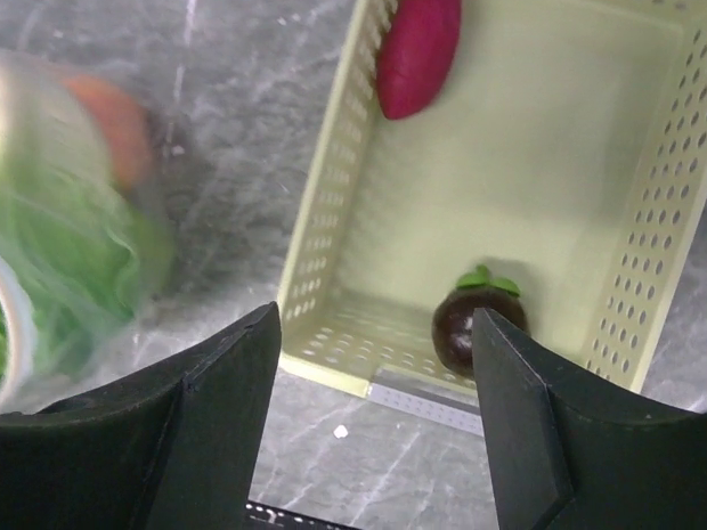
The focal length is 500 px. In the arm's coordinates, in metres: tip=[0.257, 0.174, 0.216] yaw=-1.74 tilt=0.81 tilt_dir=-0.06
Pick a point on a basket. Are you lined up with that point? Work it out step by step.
Basket: at (538, 179)
Where the gripper would land if it went straight down: (422, 261)
Error right in the image: about 0.081 m
Error up in the image: about 0.059 m
Image right, in the arm's axes = (cos(yaw), sin(yaw)) = (cos(-1.74), sin(-1.74)) = (-0.168, -0.986)
Image up, in the arm's axes = (-sin(yaw), cos(yaw)) = (0.986, -0.168)
Move = error right * image right + error up * image up = 0.081 * (-0.168, -0.986) + 0.059 * (0.986, -0.168) = (0.045, -0.090) m
New position = tip + move = (0.257, 0.174) + (0.045, -0.090) = (0.302, 0.084) m
Distance to move = sqrt(0.045^2 + (-0.090)^2) = 0.101 m
Lined up (within 0.02 m)? 0.101 >= 0.02, so no
